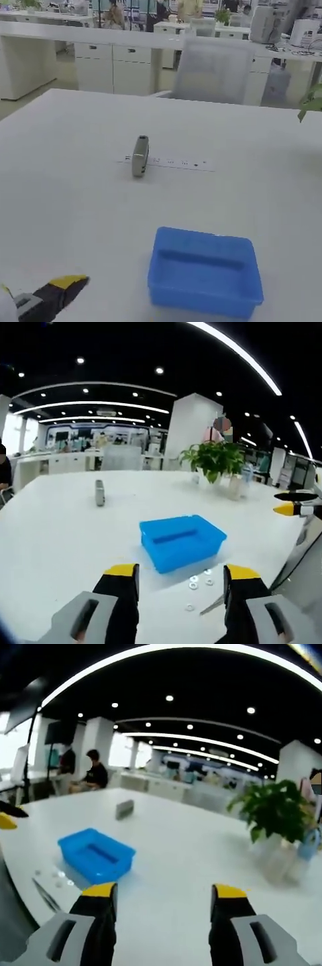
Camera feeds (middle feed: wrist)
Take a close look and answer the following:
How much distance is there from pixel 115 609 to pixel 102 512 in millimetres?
430

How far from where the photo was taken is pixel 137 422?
4.781 metres

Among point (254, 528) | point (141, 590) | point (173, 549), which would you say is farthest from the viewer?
point (254, 528)

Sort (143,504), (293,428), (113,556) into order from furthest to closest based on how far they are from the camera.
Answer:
(293,428) > (143,504) > (113,556)

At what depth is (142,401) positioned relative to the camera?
167.31 inches

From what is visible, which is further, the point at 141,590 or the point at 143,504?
the point at 143,504

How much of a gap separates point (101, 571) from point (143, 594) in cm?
9.1

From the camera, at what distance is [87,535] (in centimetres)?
31.1

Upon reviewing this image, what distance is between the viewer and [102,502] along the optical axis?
0.476 metres

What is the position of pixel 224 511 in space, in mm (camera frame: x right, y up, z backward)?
(265, -116, -545)

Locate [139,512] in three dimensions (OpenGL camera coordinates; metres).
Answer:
(-0.073, -0.098, -0.473)

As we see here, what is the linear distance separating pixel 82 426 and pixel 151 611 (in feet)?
18.263

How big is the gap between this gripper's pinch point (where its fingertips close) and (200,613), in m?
0.137

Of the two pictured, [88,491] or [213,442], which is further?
[213,442]

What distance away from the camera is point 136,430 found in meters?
4.818

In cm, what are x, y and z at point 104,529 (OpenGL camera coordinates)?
(-15.6, -12.1, -34.9)

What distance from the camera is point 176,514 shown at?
48.2 centimetres

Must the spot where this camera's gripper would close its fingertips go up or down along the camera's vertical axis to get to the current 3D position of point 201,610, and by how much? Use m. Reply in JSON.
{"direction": "down", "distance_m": 0.128}

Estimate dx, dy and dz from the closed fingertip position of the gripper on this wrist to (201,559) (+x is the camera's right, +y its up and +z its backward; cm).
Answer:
(6.2, -9.6, -15.6)

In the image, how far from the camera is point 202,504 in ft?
1.939

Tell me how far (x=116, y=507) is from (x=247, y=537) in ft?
1.478

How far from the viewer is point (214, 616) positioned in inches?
5.22

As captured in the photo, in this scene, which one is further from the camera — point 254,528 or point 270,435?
point 270,435

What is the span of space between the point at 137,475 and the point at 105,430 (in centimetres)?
445.8

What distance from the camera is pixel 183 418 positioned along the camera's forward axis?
321.1 centimetres

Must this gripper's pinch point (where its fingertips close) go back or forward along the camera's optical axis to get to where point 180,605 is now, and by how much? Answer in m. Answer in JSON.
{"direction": "forward", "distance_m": 0.052}

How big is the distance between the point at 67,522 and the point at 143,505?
0.284 meters
